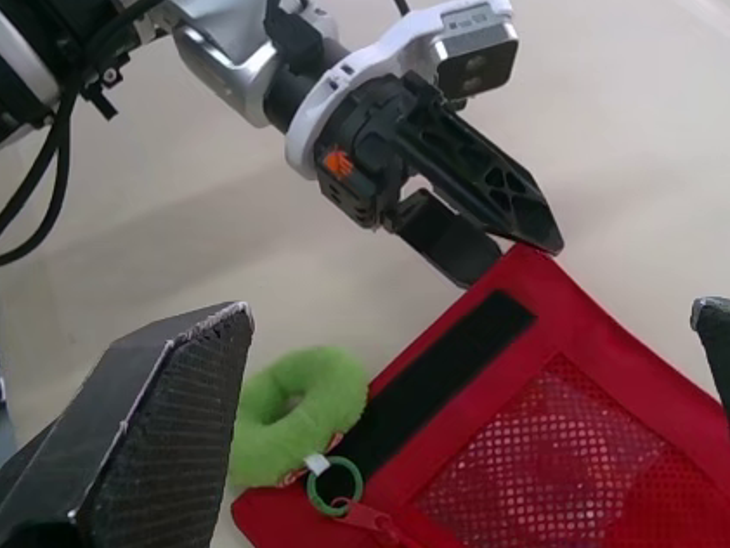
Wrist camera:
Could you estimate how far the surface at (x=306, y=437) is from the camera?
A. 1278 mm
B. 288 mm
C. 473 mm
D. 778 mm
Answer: B
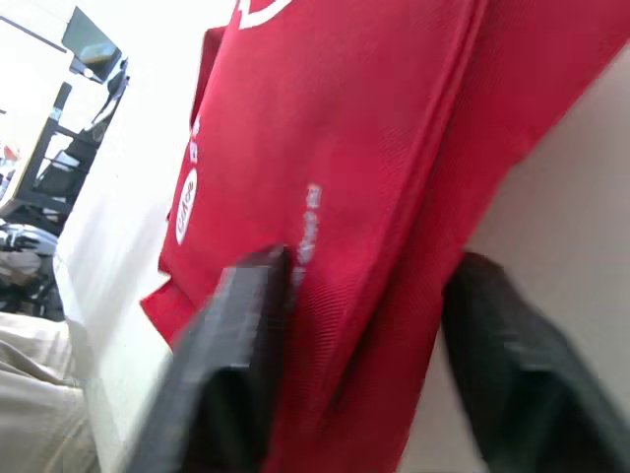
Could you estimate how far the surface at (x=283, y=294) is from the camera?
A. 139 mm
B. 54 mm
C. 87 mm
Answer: C
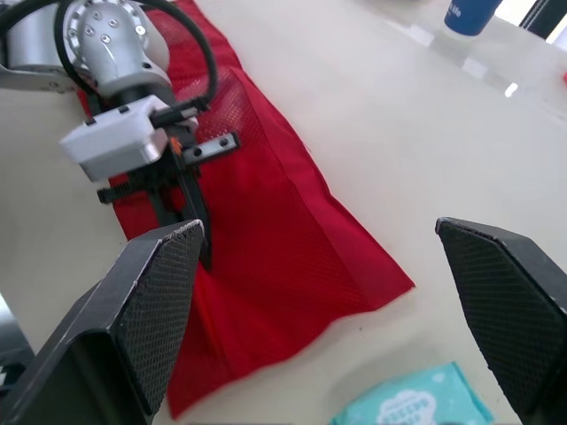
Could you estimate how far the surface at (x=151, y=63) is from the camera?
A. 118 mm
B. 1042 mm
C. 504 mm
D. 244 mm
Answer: D
